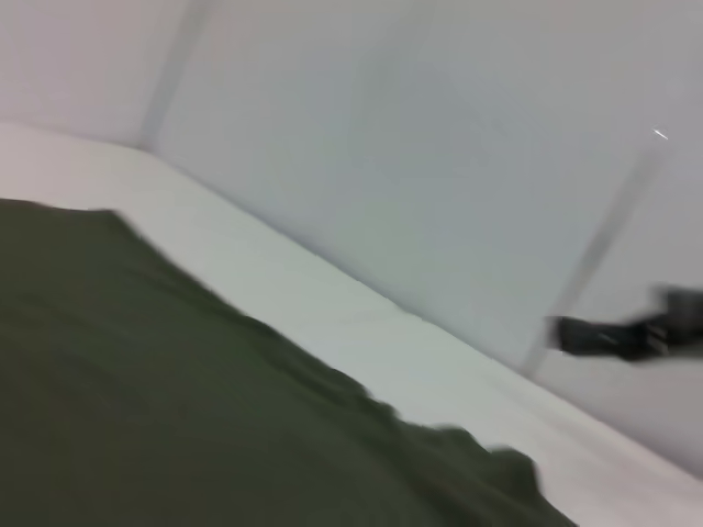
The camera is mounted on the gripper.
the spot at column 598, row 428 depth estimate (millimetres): 770
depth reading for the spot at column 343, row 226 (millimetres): 975
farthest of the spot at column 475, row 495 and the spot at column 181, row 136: spot at column 181, row 136
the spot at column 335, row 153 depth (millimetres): 976
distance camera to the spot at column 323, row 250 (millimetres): 992
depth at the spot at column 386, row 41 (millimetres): 928
